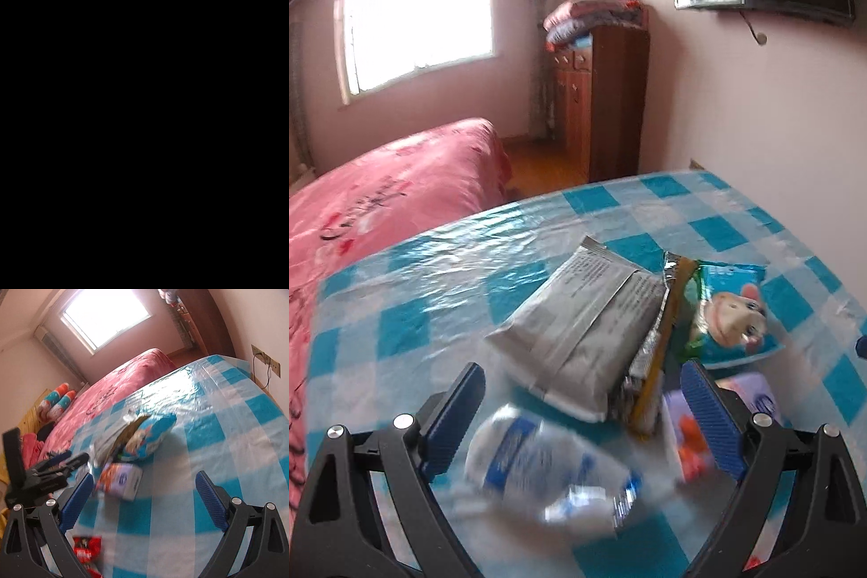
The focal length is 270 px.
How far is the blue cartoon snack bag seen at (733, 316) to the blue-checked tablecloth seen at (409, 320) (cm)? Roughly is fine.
26 centimetres
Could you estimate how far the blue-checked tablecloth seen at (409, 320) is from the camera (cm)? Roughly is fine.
21 centimetres
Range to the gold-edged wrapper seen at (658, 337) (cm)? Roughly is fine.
16 centimetres
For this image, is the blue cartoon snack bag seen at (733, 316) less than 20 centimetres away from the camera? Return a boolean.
True
